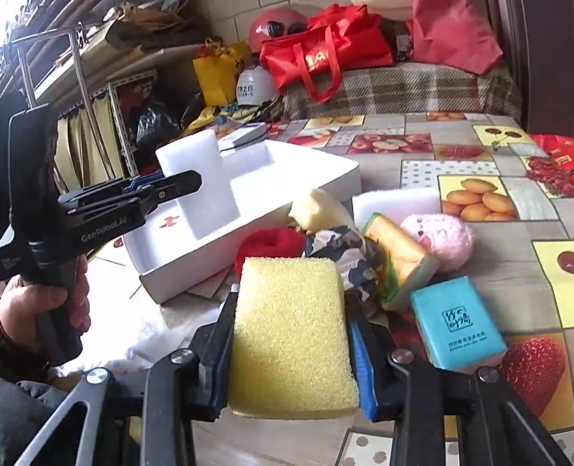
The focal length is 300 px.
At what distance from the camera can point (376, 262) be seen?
0.20m

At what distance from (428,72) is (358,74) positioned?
0.641 feet

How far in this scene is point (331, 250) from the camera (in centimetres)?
19.4

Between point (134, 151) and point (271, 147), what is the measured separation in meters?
0.89

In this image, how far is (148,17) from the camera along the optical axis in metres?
0.78

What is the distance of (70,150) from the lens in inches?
47.47

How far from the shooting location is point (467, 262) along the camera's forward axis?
9.00 inches

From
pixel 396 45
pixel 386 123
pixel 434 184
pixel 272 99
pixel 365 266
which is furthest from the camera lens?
pixel 272 99

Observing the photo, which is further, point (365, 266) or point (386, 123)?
point (386, 123)

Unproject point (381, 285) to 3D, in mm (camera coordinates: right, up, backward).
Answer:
(67, -38, -201)

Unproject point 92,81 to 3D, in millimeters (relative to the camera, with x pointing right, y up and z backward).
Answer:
(-782, 596, -880)

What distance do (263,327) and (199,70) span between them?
1.08m

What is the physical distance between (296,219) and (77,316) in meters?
0.21

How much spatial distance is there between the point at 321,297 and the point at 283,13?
1.03 m

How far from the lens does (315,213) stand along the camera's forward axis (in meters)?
0.27

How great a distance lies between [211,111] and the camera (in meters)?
1.04

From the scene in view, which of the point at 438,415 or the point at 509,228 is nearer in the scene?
the point at 438,415

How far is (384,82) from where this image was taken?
0.70 meters

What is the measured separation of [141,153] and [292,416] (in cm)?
131.1

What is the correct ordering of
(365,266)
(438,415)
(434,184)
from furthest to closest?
(434,184), (365,266), (438,415)

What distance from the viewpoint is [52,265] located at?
11.8 cm

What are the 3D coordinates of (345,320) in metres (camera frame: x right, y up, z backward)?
(0.021, -0.031, -0.101)

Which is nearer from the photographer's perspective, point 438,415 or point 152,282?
point 438,415
